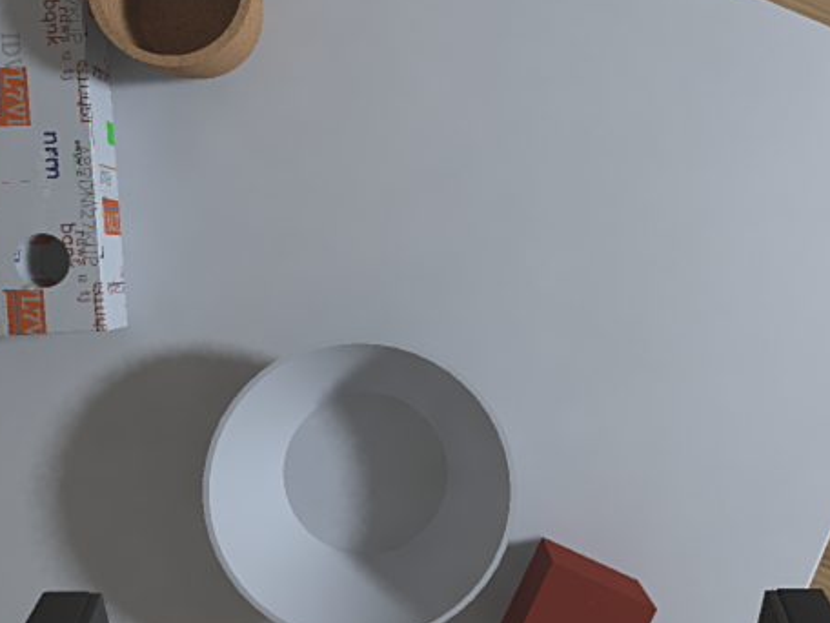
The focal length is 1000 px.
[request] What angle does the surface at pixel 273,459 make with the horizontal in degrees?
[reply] 54
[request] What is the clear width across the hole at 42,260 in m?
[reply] 0.017
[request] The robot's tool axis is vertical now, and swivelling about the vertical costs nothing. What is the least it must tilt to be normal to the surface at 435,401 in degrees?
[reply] 55
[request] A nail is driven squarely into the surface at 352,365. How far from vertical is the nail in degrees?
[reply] 56
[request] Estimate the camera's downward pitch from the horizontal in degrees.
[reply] 87
